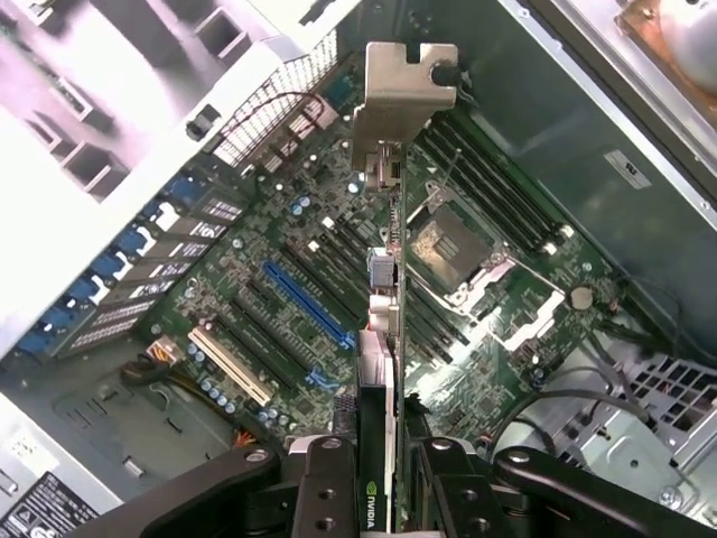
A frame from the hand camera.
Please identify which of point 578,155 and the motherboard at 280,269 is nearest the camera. point 578,155
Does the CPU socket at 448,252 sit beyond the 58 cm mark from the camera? nope
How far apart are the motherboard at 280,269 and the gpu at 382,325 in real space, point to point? about 22.7 cm
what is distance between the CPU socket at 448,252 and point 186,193 about 21.5 cm
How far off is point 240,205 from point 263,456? about 26.9 cm
